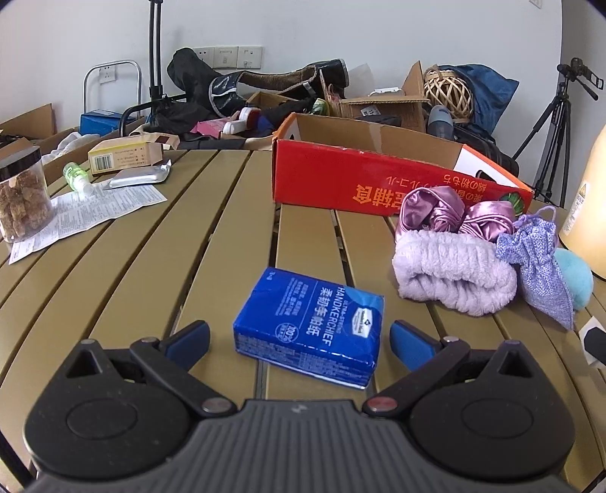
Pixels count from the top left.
Prompt: Locate the printed leaflet and estimate the distance from the camera (cm).
Response: [87, 212], 26.1 cm

Prompt: Depth of the small green bottle from the viewer? [cm] Answer in a sentence.
Response: From the viewpoint of this photo, the small green bottle is 29.4 cm away.

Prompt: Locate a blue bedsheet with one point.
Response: I can't spot any blue bedsheet.

